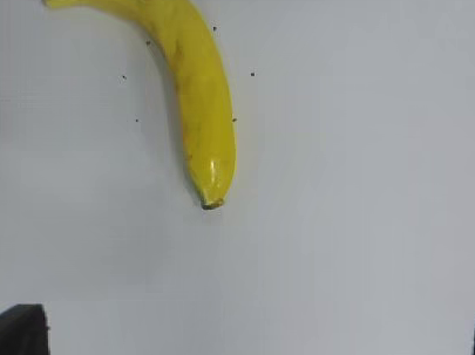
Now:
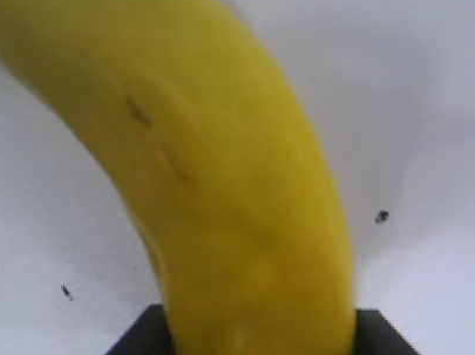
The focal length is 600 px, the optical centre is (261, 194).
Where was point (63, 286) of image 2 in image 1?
[115, 71]
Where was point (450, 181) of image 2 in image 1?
[253, 1]
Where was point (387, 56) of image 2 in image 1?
out of view
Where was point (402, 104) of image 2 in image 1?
out of view
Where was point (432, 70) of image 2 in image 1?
out of view
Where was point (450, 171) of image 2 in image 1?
out of view
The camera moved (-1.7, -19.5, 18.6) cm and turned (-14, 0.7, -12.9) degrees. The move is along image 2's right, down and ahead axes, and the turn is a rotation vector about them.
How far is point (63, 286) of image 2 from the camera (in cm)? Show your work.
Same point in image 1: (115, 71)
Lens distortion: small
With the camera's turn undone = (115, 71) rotated by (14, -0.7, 12.9) degrees = (145, -127)
Shift in y = -127 - 286 = -413 px
Pixels from centre = -127 - 194 = -321 px
Depth = (focal length * move down - pixels from centre * move ahead) / shift = (600 * (-19.5) - (-321) * 18.6) / (-413) = (-11700 - (-5970.6)) / (-413) = -5729.4 / (-413) = 13.9 cm
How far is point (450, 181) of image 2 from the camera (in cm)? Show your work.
Same point in image 1: (253, 1)
Lens distortion: small
With the camera's turn undone = (253, 1) rotated by (14, -0.7, 12.9) degrees = (311, -174)
Shift in y = -174 - 181 = -355 px
Pixels from centre = -174 - 194 = -368 px
Depth = (focal length * move down - pixels from centre * move ahead) / shift = (600 * (-19.5) - (-368) * 18.6) / (-355) = (-11700 - (-6844.8)) / (-355) = -4855.2 / (-355) = 13.7 cm
